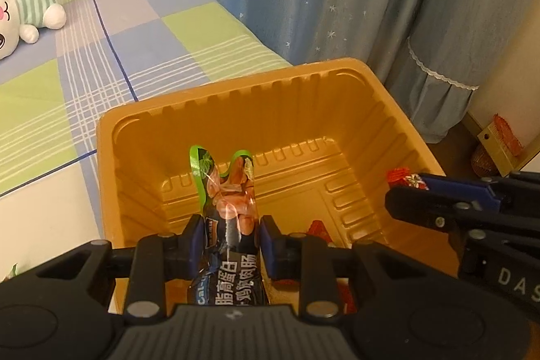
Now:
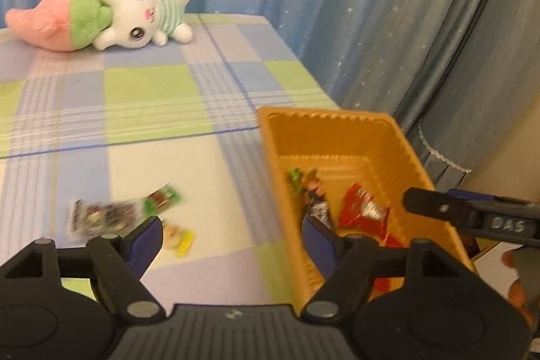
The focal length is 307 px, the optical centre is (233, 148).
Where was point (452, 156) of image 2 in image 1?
[454, 74]
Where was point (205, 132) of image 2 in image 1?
[67, 161]
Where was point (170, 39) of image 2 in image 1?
[42, 29]
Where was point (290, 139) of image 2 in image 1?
[177, 148]
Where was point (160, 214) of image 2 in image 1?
hidden
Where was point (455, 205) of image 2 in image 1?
on the gripper
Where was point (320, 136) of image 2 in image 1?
[232, 128]
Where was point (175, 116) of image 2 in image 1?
[31, 146]
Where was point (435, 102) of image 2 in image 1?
[421, 15]
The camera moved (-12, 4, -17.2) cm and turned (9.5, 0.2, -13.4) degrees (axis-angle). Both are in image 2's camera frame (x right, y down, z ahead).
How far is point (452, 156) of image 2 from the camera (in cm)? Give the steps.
Match in image 1: (454, 74)
Lens distortion: too large to triangulate
Estimated depth ≈ 108.2 cm
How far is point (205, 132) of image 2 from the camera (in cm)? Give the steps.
Match in image 1: (67, 161)
Lens distortion: too large to triangulate
Estimated depth ≈ 42.3 cm
